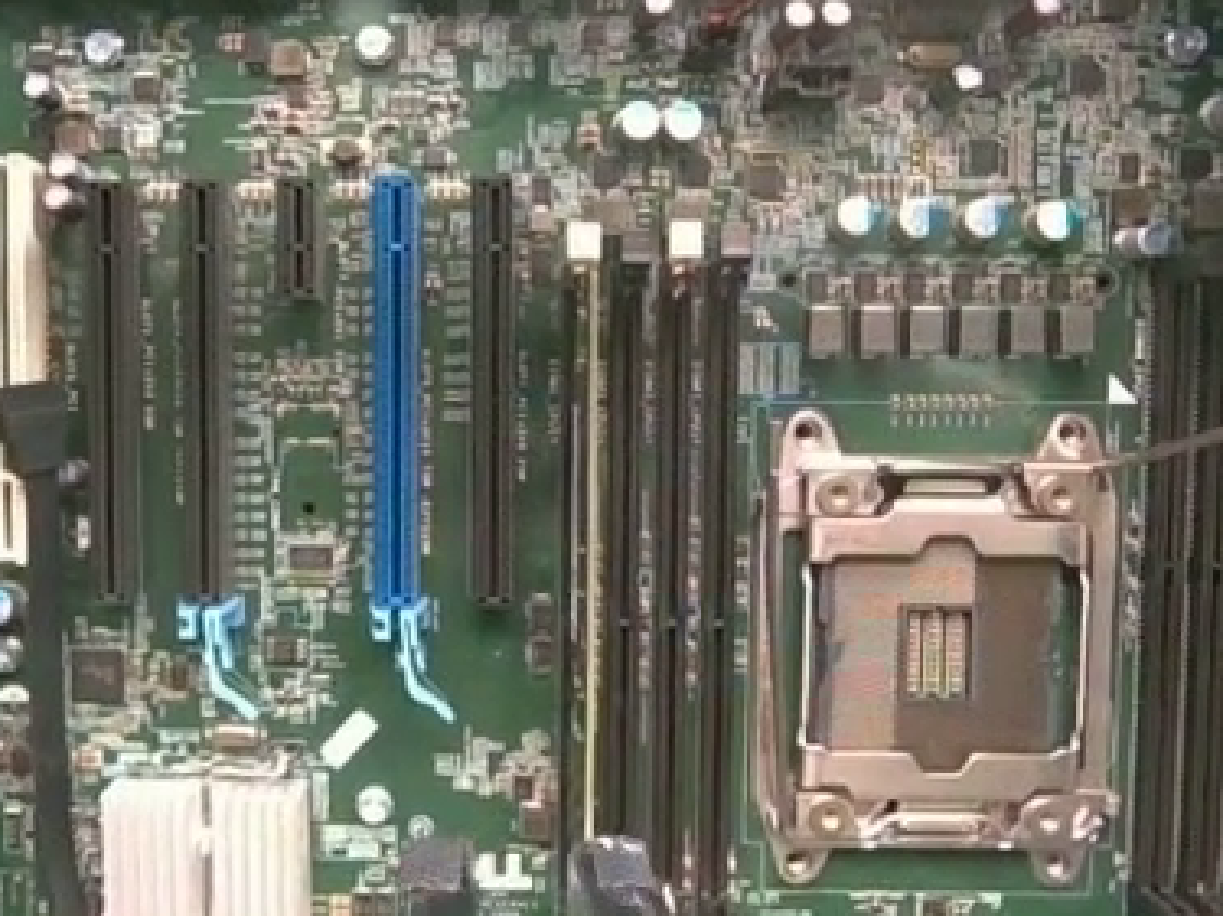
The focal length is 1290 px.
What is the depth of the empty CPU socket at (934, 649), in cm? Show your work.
Physical size ~ 8.5 cm
Opposite edges: (932, 847), (937, 459)
Size in the image = sqrt((937 - 932)**2 + (847 - 459)**2) = 388 px
Depth = focal length * physical size / size in the image = 1290 * 8.5 / 388 = 28.3 cm
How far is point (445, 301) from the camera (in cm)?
28.0
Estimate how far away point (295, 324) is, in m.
0.282
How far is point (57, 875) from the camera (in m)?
0.283
